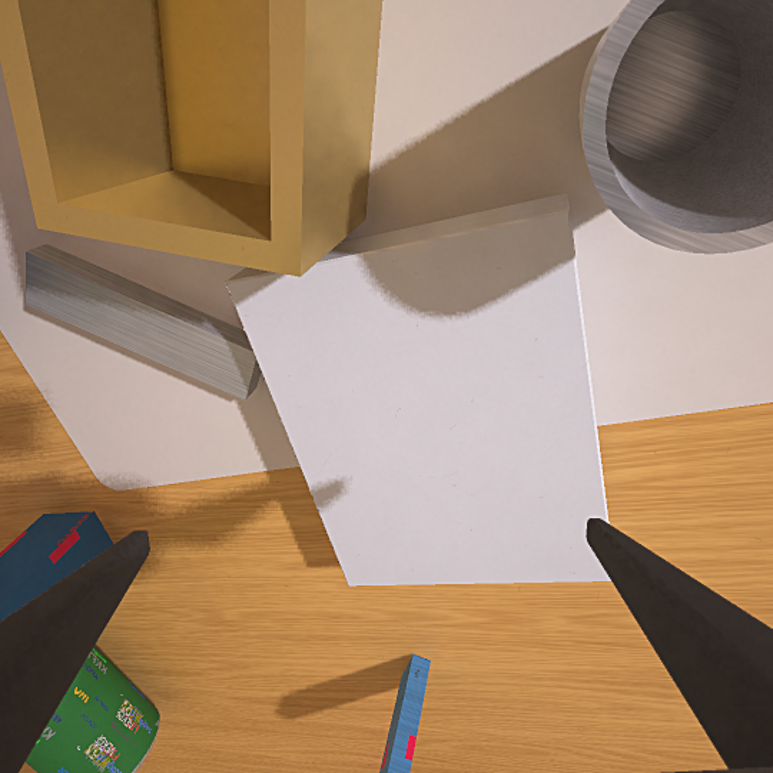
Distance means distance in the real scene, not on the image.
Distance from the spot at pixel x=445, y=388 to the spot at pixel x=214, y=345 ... 10 centimetres
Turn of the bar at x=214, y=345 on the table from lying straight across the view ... 20°
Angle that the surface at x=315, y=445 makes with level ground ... 0°
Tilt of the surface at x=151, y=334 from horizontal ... 0°
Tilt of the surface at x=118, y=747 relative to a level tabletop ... 71°
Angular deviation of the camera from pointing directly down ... 32°
